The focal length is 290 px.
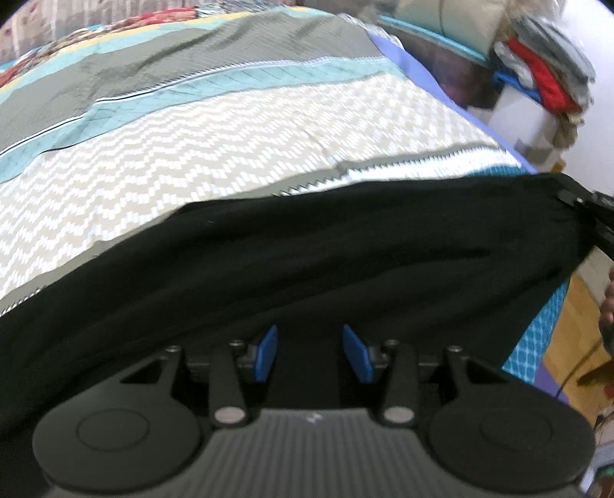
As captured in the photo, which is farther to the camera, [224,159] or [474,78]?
[474,78]

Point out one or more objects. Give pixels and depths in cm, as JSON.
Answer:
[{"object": "patterned cover", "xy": [215, 130], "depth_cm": 32.0}]

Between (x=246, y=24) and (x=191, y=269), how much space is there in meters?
0.606

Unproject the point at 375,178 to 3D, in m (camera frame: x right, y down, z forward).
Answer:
(0.063, -0.088, 0.281)

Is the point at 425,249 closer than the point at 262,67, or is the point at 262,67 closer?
the point at 425,249

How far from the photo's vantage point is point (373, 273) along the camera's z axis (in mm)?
182

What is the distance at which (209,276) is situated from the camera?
0.524 ft

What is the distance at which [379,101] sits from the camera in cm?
43.0

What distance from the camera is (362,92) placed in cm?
45.3

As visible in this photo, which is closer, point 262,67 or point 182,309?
point 182,309

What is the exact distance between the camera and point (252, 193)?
0.253 meters

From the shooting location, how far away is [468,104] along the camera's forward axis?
1.866 ft

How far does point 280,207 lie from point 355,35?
2.059ft

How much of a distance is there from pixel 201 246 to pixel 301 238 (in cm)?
6.6

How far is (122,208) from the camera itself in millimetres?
227

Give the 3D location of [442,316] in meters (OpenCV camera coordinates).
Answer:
(0.084, 0.035, 0.171)

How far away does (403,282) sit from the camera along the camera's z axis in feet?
0.584

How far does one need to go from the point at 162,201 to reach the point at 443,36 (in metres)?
0.742
